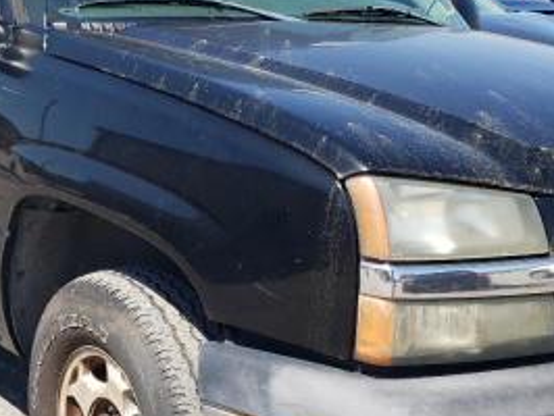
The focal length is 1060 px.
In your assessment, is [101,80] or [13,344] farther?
[13,344]

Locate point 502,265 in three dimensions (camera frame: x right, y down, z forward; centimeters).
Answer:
(40, 10, 190)

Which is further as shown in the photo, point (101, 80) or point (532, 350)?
point (101, 80)

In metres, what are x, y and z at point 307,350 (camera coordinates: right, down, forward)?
(0.06, 0.26, 1.94)

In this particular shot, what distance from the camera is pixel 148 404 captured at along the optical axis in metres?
2.20

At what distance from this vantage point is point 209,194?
6.90 ft

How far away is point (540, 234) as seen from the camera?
195 centimetres

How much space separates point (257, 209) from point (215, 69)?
455mm

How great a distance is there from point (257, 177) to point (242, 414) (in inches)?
17.7

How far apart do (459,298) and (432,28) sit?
1536 mm

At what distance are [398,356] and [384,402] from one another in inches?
3.5

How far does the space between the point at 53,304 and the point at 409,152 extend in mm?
1046

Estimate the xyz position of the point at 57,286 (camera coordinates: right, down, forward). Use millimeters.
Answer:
(-598, 213, 2864)

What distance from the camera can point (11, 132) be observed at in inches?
107

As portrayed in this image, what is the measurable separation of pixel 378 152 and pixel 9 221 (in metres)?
1.25

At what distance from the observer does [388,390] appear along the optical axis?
184cm

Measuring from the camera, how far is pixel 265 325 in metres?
2.00

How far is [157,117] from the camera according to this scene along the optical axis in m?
2.27

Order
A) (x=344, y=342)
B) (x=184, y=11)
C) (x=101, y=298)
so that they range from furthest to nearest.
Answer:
(x=184, y=11) → (x=101, y=298) → (x=344, y=342)

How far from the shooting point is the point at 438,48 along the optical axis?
2767 millimetres

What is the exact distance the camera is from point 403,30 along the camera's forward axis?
308cm

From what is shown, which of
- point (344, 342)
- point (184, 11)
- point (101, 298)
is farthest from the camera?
point (184, 11)

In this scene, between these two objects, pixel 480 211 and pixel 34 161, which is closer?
pixel 480 211
